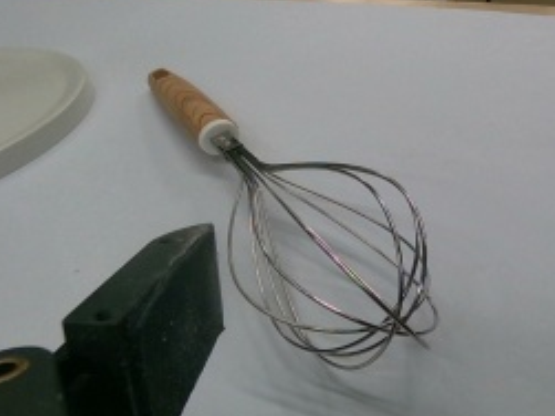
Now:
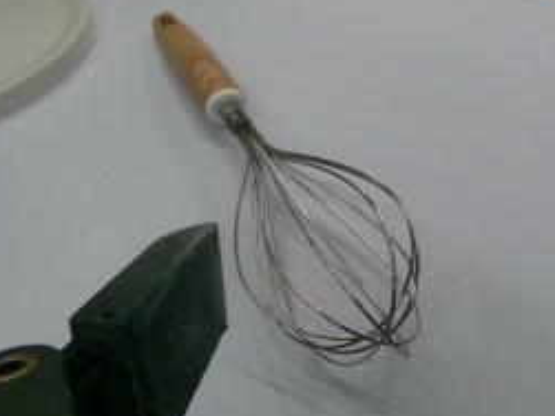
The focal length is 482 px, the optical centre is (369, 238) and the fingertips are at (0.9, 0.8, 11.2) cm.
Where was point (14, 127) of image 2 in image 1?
[12, 184]
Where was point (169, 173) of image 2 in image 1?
[164, 206]
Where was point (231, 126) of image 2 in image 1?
[225, 153]
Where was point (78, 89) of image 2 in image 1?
[76, 145]
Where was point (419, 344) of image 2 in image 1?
[439, 339]
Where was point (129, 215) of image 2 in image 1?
[123, 248]
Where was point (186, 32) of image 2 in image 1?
[178, 79]
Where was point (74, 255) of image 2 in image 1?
[67, 291]
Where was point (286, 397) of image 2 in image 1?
[296, 413]
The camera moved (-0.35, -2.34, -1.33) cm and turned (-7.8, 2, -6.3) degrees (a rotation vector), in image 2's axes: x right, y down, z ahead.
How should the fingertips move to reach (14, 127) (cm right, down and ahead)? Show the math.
In image 1: (12, 184)
Lens distortion: small
Without the rotation = (12, 184) rotated by (7.8, -2, 6.3) degrees = (-14, 71)
Parallax in y = 71 - 127 = -56 px
Pixels from centre = 71 - 238 = -167 px
Depth = (focal length * move down - pixels from centre * move ahead) / parallax = (482 * (-2.34) - (-167) * (-1.33)) / (-56) = (-1127.88 - 222.11) / (-56) = -1349.99 / (-56) = 24.1 cm
Right of the camera ≈ -18.0 cm
Down from the camera ≈ -5.6 cm
From the fingertips = (right, down, depth) - fingertips = (-18.0, -5.6, 24.1) - (0.9, 0.8, 11.2) = (-18.9, -6.4, 12.9) cm
Is that point where the fingertips would close? no
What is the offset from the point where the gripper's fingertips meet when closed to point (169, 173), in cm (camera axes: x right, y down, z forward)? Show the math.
In image 1: (164, 206)
Lens distortion: small
Without the rotation = (164, 206) rotated by (7.8, -2, 6.3) degrees = (148, 114)
Parallax in y = 114 - 173 = -59 px
Pixels from centre = 114 - 238 = -124 px
Depth = (focal length * move down - pixels from centre * move ahead) / parallax = (482 * (-2.34) - (-124) * (-1.33)) / (-59) = (-1127.88 - 164.92) / (-59) = -1292.8 / (-59) = 21.9 cm
Right of the camera = (x - centre x) * depth / focal length = (169 - 369) * 21.9 / 482 = -9.1 cm
Down from the camera = (y - centre y) * depth / focal length = (173 - 238) * 21.9 / 482 = -3.0 cm
From the fingertips = (right, down, depth) - fingertips = (-9.1, -3.0, 21.9) - (0.9, 0.8, 11.2) = (-10.0, -3.8, 10.7) cm
Is that point where the fingertips would close? no
